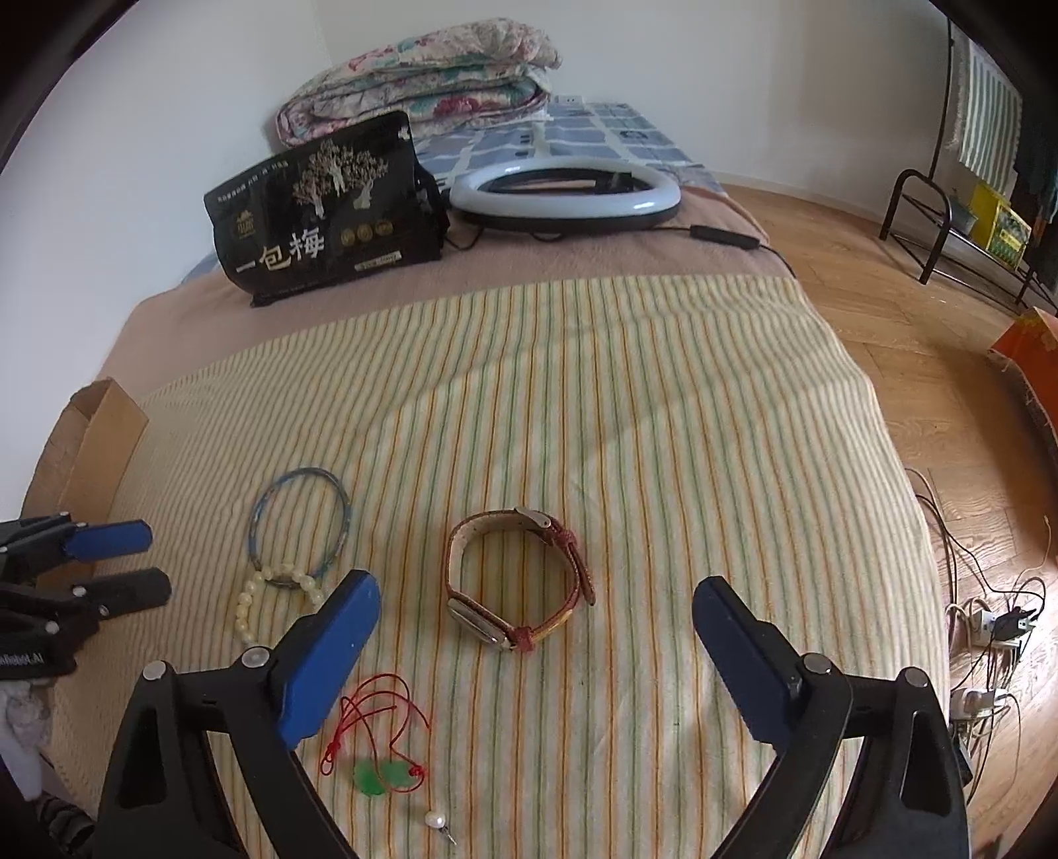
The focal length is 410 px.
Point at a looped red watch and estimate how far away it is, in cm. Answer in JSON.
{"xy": [487, 624], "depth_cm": 14.5}
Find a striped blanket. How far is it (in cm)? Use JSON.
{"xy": [695, 425], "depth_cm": 20.1}
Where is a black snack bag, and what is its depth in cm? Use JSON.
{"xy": [343, 207], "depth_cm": 28.0}
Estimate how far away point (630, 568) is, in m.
0.168
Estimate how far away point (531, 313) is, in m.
0.263
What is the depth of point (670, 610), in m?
0.157
